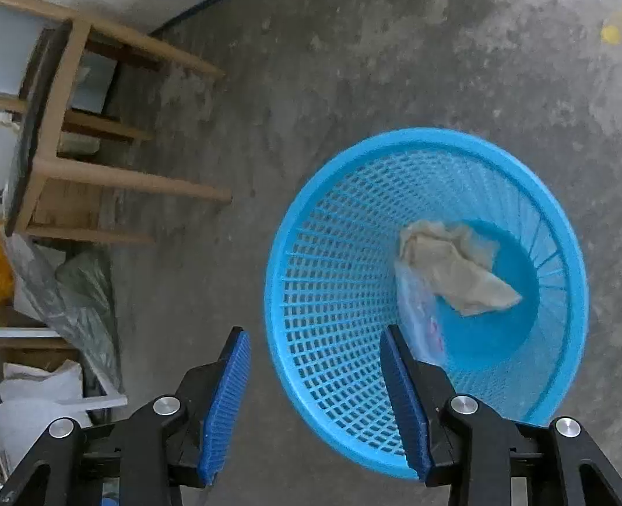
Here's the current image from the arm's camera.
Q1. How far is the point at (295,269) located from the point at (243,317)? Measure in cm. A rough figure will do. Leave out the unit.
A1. 39

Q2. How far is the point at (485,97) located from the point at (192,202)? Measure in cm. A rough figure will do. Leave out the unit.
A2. 68

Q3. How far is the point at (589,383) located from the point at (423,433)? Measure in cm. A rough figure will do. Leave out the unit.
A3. 41

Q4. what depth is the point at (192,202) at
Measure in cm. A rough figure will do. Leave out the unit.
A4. 84

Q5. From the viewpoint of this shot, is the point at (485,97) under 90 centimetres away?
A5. yes

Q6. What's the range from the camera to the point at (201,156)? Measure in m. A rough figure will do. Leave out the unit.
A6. 0.83

